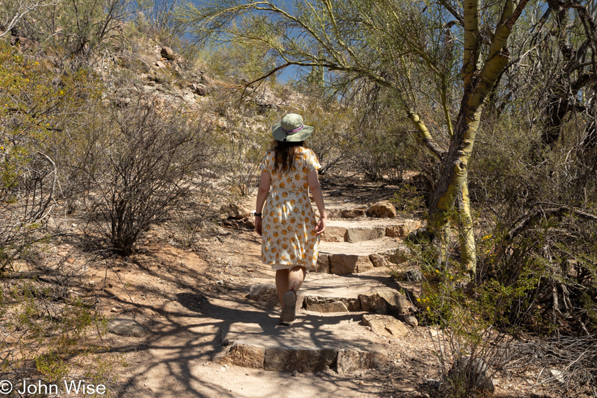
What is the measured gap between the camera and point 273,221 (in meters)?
3.49

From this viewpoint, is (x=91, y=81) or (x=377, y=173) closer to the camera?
(x=91, y=81)

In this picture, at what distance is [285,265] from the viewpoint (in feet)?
11.4

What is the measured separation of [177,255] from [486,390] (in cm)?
358

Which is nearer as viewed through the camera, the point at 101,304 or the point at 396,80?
the point at 101,304

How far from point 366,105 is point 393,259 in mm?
2319

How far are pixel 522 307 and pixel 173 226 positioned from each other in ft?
12.5

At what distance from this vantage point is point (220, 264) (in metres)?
5.23

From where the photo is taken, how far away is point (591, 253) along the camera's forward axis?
2757 millimetres

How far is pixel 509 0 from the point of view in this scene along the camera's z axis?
3310 millimetres

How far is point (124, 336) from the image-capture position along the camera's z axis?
317 cm

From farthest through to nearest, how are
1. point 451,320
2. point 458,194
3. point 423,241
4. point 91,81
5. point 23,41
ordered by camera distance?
1. point 23,41
2. point 91,81
3. point 458,194
4. point 423,241
5. point 451,320

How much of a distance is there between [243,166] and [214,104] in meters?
2.45

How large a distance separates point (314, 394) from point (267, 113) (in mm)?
9206

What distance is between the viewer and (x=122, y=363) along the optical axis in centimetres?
263

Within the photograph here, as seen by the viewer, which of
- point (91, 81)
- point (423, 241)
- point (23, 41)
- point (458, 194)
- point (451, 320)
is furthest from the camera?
point (23, 41)

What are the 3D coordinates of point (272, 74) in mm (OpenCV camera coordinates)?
(-340, -1642, 5554)

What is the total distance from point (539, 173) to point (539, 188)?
21 centimetres

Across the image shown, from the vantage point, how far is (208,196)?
18.9 ft

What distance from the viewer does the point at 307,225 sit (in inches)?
139

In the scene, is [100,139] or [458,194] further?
[100,139]

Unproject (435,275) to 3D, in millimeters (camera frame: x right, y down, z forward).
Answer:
(1150, 643, 3534)

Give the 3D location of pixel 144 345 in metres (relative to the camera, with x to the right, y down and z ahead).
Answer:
(-1.14, 1.09, 3.14)
